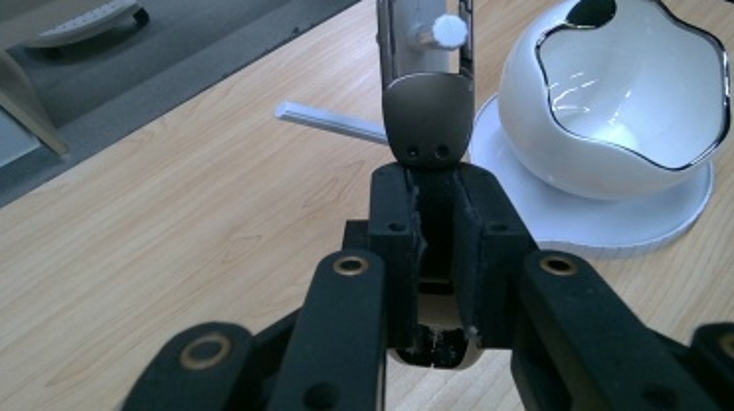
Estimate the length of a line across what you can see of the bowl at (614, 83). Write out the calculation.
Physical span ≈ 13.5 cm
Opposite edges: (499, 94), (729, 94)
Span in the image = 729 − 499 = 230 px
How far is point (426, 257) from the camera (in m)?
0.107
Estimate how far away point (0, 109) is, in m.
1.142
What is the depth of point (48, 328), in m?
0.291
